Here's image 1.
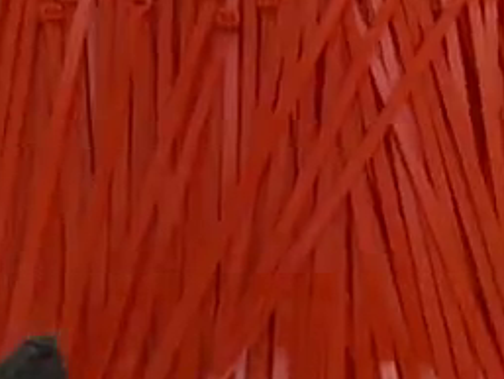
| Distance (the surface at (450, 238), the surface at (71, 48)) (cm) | 16.7 |
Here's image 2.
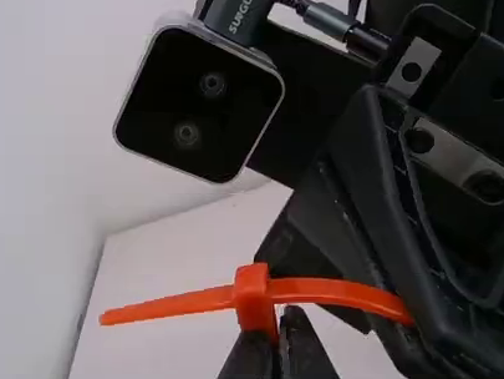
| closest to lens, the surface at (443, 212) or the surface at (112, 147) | surface at (443, 212) |
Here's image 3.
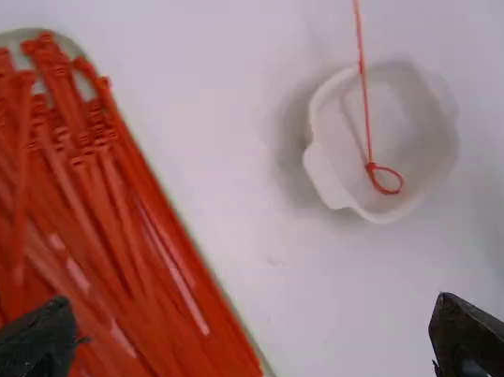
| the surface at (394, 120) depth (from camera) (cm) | 41.9 |
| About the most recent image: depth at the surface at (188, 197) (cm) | 29.2 |
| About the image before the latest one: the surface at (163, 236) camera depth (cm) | 92.9 |
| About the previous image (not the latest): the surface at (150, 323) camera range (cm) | 72.4 |
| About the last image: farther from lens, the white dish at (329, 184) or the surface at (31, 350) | white dish at (329, 184) |
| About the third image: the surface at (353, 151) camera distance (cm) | 38.2 |
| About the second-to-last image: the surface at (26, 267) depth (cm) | 70.0 |
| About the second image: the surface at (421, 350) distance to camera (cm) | 7.7 |
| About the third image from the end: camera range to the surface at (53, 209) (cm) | 29.0 |
